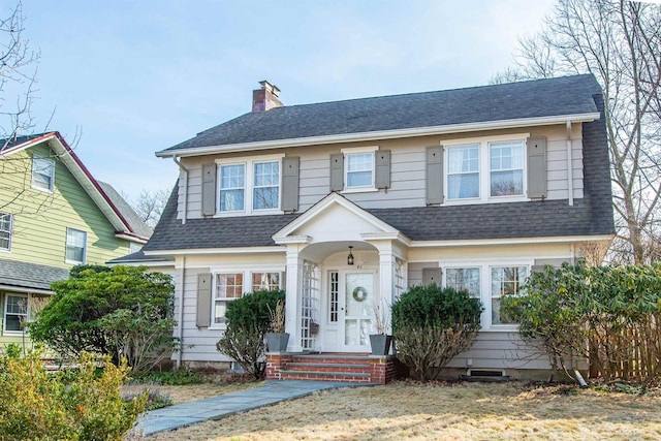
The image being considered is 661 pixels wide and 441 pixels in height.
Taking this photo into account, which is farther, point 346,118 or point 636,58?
point 636,58

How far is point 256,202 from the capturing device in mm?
16094

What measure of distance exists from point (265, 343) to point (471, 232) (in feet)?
15.7

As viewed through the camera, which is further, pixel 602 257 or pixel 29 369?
pixel 602 257

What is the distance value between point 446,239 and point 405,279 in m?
1.27

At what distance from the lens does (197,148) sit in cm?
1617

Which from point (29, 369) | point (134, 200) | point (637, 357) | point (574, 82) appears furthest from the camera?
point (134, 200)

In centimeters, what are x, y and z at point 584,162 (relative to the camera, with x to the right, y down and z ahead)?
(529, -121, 1412)

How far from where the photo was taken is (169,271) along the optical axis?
17.2 metres

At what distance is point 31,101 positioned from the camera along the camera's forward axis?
753cm

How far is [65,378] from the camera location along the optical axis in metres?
6.70

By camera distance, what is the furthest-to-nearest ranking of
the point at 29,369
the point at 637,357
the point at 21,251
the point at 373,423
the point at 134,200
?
1. the point at 134,200
2. the point at 21,251
3. the point at 637,357
4. the point at 373,423
5. the point at 29,369

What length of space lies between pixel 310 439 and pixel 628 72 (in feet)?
61.2

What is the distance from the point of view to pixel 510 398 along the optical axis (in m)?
10.7

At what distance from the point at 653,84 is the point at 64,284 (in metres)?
16.1

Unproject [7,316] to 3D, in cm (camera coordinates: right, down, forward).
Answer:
(-943, 281, 1977)

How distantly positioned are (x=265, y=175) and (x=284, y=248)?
2.26m

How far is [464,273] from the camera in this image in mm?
14047

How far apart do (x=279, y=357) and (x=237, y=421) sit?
4968mm

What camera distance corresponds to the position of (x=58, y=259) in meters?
21.9

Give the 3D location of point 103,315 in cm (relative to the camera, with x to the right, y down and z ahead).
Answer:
(-495, 207, 1477)

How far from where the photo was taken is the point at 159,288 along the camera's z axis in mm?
15594

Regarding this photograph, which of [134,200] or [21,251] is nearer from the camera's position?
[21,251]
